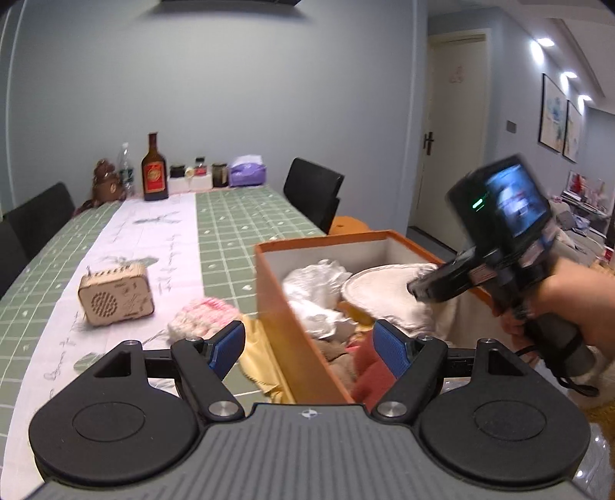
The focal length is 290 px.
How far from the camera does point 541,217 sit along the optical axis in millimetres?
151

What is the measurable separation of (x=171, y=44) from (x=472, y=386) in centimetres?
129.1

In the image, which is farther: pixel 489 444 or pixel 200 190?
pixel 200 190

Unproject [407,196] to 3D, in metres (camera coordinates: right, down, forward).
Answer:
(0.570, -0.346, 1.576)

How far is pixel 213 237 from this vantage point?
2.133ft

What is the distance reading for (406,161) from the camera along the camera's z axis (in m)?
1.470

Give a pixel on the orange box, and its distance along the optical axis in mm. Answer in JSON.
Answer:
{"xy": [292, 339], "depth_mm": 242}

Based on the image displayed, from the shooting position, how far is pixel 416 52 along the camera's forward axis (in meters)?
1.186

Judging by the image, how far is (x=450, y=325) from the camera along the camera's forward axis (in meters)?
0.316

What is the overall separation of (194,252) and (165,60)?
0.872 m

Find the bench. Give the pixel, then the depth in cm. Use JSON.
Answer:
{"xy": [238, 215], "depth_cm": 78.9}

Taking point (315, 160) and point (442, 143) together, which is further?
point (442, 143)

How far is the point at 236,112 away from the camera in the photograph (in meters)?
1.050

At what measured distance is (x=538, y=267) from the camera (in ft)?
0.503

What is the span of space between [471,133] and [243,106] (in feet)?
6.638

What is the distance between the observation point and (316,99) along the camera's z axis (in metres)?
1.151

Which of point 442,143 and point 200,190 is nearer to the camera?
point 200,190

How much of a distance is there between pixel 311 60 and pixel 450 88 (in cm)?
187.0

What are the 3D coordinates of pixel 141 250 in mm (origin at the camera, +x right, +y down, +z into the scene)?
(-373, -13, 563)

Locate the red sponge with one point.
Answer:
[371, 375]
